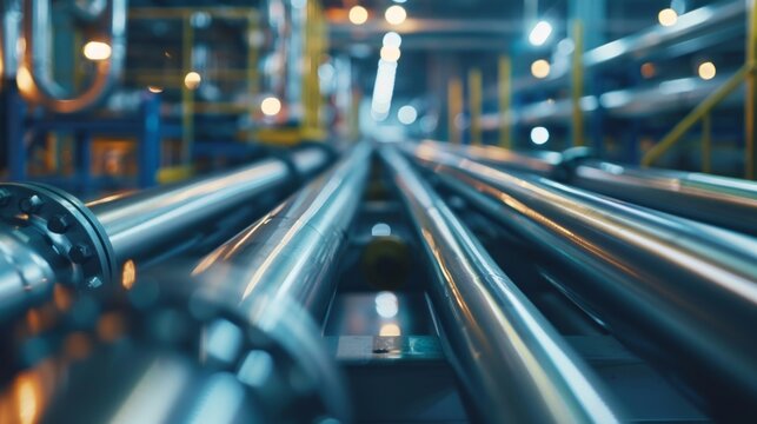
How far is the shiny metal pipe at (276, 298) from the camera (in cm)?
82.9
